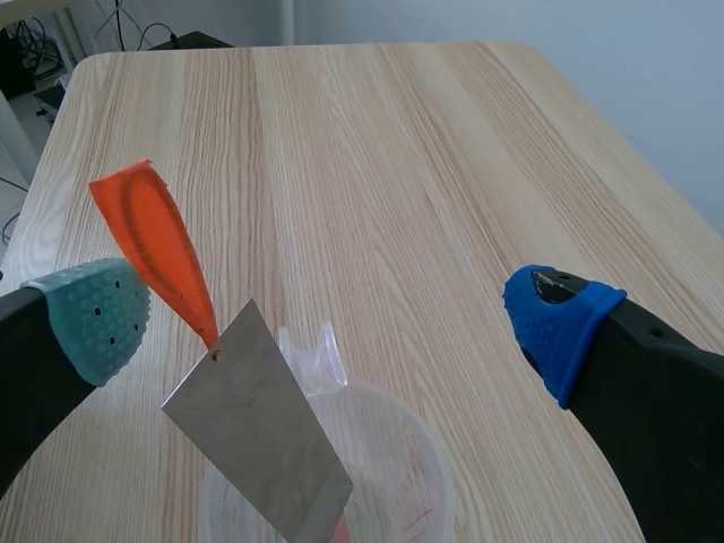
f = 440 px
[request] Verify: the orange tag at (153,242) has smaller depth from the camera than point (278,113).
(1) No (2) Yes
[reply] 2
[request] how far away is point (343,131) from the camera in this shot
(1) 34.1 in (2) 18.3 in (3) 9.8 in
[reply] 2
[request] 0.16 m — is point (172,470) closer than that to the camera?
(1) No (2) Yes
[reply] 1
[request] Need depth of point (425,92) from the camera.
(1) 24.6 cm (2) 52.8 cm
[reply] 2
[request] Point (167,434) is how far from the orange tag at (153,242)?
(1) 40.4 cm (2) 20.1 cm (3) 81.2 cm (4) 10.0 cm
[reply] 2
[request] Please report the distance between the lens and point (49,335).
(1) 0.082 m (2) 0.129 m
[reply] 1
